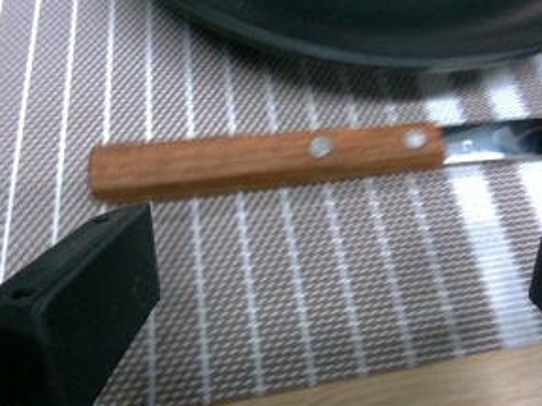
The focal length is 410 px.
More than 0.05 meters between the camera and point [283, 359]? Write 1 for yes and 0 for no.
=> 1
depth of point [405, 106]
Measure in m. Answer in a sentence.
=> It's about 0.131 meters away.
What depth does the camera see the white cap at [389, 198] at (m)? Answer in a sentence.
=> I can't find the white cap in this picture.
